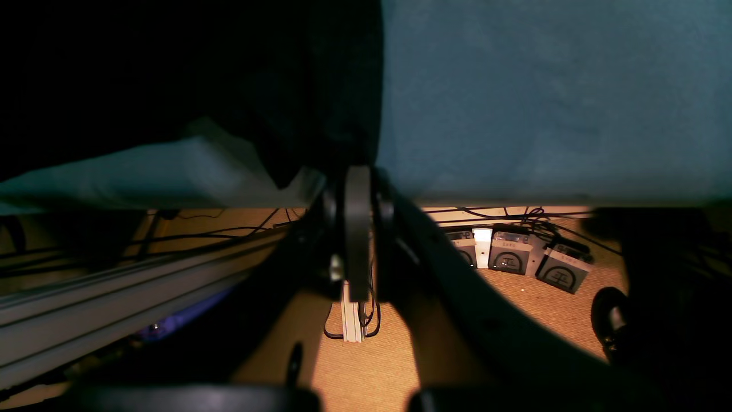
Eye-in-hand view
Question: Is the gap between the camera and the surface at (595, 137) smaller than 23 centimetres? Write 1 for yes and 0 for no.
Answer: 1

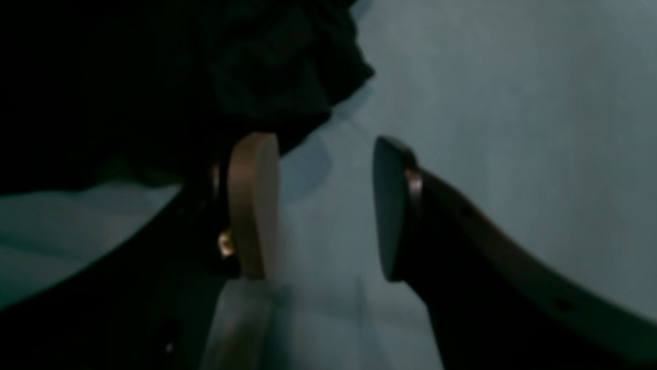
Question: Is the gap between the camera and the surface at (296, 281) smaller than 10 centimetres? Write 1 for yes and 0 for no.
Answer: 0

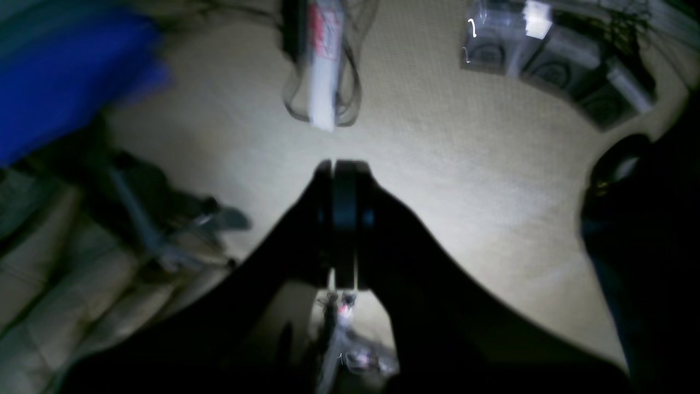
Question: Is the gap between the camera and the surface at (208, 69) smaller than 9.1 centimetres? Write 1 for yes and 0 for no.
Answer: 0

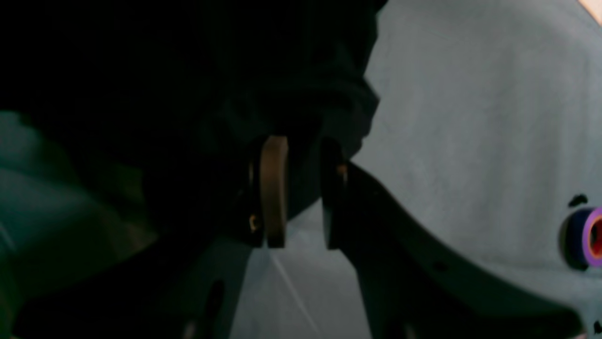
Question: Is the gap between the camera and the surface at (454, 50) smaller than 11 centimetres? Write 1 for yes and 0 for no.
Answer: 0

